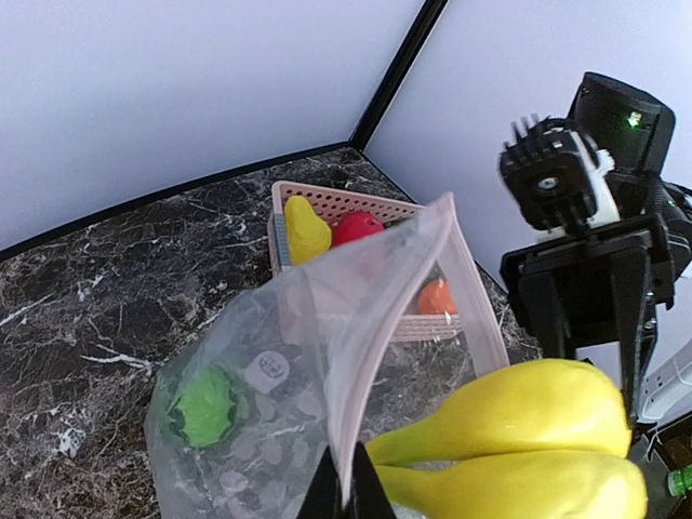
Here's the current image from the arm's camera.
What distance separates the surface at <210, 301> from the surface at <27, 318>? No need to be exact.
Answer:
23 centimeters
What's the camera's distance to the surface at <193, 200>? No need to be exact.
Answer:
51 centimeters
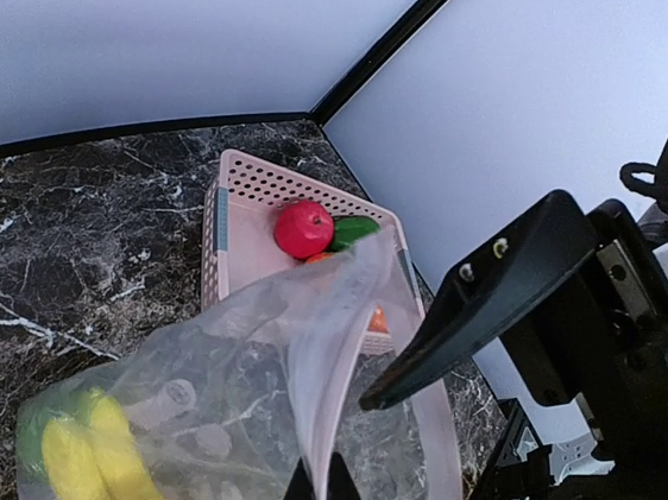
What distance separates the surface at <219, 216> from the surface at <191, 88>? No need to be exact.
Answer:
25 centimeters
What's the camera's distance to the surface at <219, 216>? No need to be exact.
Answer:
40 centimeters
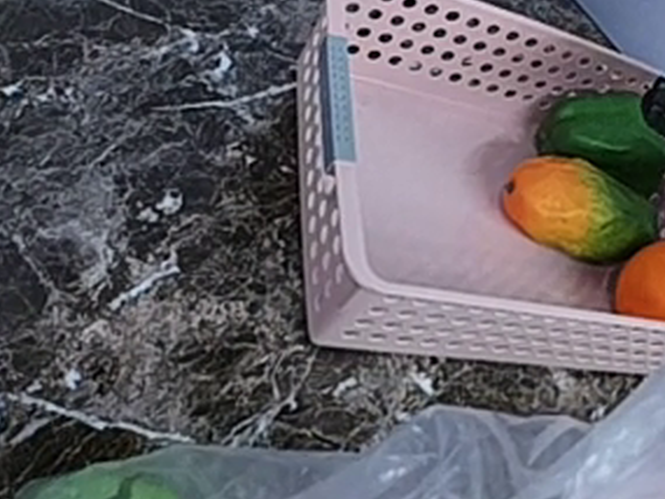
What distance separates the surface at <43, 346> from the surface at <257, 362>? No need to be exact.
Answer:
10 centimeters
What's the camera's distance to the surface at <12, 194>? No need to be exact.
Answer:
38 centimeters
